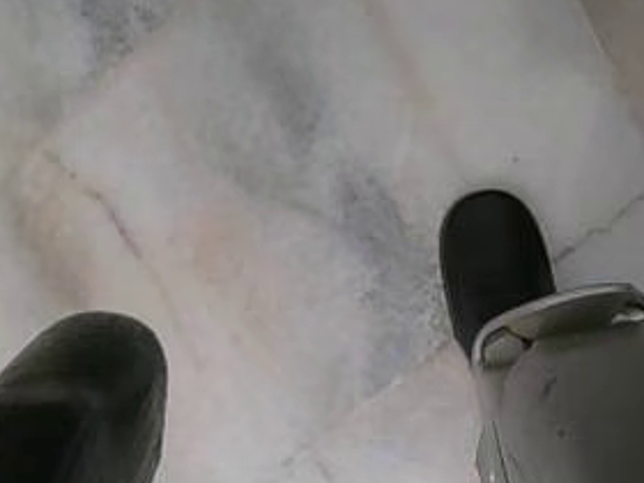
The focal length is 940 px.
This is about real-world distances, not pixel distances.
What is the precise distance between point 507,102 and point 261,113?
0.169m

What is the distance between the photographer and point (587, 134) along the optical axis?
62.3 cm

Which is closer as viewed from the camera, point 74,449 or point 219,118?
point 74,449

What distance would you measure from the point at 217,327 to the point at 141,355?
1.874 feet

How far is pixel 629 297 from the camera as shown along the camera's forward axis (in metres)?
0.289

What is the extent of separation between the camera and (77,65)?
65.9 centimetres

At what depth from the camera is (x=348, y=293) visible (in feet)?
2.126

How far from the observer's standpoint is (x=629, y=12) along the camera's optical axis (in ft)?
2.021

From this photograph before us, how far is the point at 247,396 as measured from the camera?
0.661m

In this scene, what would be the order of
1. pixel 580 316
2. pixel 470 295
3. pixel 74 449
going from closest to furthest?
pixel 74 449
pixel 580 316
pixel 470 295

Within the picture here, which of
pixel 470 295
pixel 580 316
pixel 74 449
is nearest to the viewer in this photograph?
pixel 74 449

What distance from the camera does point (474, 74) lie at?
62.9 centimetres

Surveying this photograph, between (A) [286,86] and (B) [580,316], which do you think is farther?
(A) [286,86]

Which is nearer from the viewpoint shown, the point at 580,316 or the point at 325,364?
the point at 580,316

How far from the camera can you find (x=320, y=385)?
655 mm

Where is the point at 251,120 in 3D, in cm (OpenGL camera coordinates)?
(-4.8, 8.3, -64.8)

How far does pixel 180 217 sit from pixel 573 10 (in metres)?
0.305

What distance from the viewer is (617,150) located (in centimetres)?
62.2

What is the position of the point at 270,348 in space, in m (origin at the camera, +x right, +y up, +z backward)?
(-0.036, -0.077, -0.658)

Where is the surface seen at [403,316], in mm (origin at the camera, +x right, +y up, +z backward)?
(58, -53, -644)

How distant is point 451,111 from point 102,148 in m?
0.246

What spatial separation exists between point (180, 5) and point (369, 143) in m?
0.161

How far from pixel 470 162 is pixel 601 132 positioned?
0.297 ft
